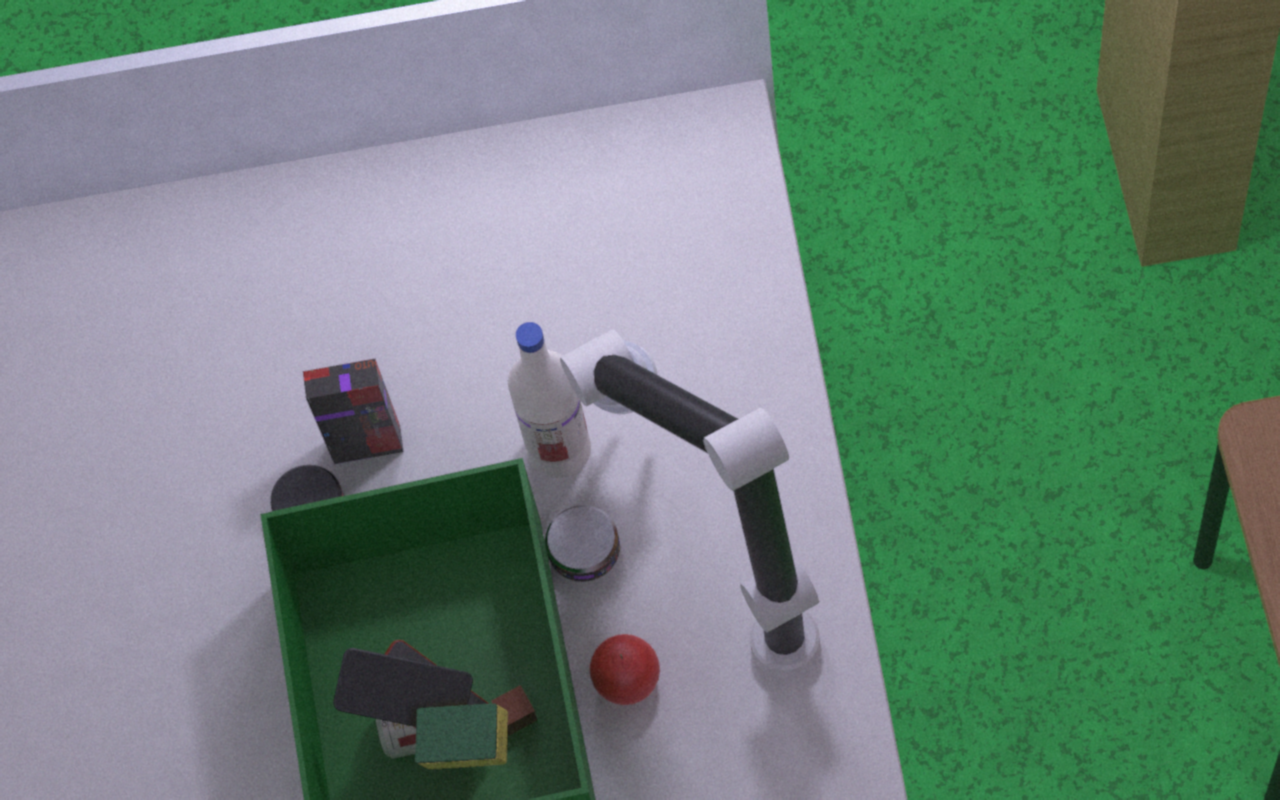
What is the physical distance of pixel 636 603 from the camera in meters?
3.450

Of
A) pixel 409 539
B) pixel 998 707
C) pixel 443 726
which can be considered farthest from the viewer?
pixel 998 707

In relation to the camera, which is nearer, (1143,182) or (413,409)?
(413,409)

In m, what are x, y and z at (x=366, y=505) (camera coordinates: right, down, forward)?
(-0.307, 0.119, 3.371)

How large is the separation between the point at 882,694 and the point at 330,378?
719mm

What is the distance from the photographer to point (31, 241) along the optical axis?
3728 millimetres

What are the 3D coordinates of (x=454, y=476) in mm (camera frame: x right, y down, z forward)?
(-207, 85, 3351)

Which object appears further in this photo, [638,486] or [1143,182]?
[1143,182]

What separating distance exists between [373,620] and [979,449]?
1.230 m

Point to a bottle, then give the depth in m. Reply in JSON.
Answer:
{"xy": [547, 407], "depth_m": 3.357}

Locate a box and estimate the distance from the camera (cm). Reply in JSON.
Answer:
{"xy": [353, 411], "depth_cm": 344.2}

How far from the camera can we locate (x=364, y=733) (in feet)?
11.177

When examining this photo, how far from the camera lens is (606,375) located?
10.402 ft

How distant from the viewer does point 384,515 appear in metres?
3.404

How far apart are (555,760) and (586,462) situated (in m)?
0.369

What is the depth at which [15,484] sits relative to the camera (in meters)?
3.584

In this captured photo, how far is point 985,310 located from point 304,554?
1.397 meters

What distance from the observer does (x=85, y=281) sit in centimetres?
369.6

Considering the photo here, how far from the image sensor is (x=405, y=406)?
141.12 inches
